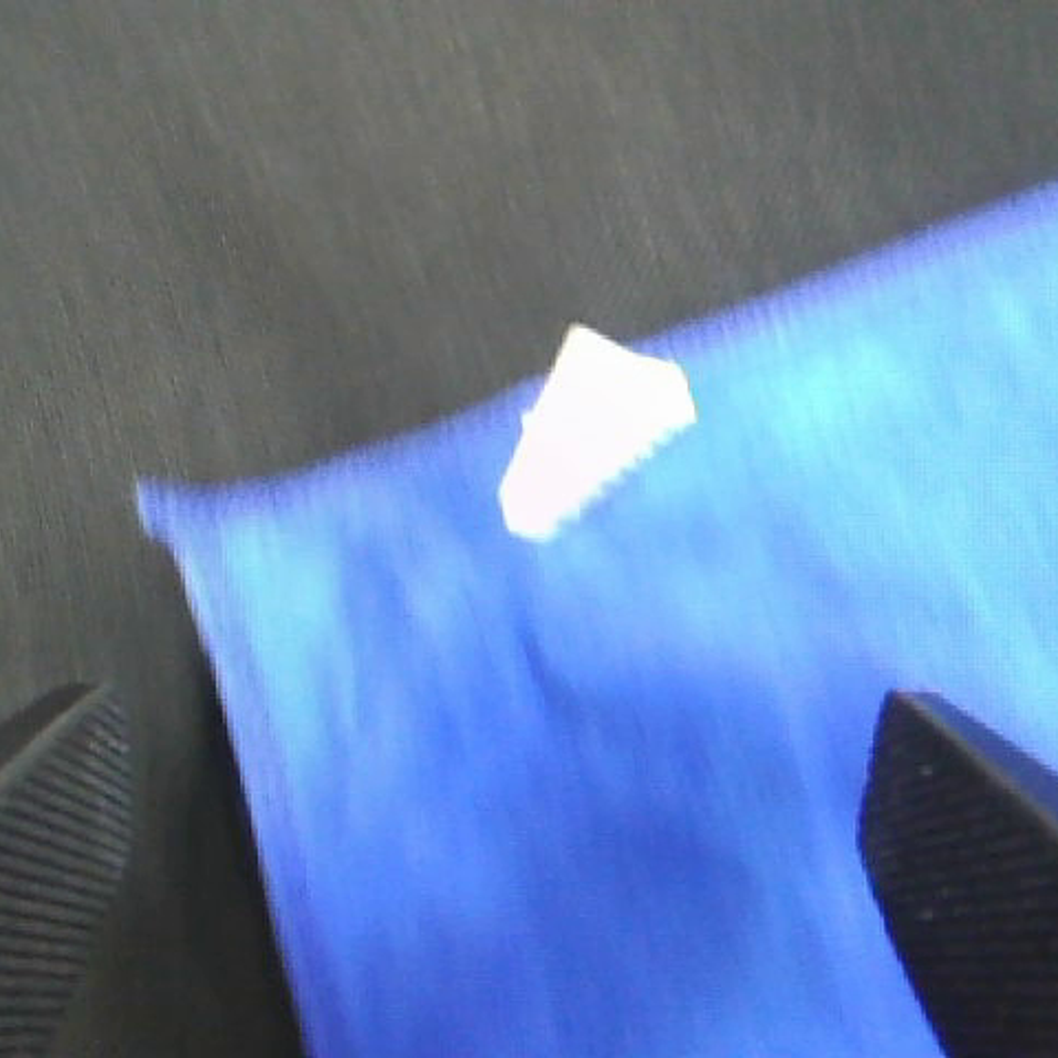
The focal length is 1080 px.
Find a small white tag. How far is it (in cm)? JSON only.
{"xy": [591, 430], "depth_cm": 18.4}
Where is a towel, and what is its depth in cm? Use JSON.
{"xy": [532, 730], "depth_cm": 16.4}
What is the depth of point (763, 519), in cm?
17.5
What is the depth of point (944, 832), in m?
0.10
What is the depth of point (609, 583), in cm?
17.3
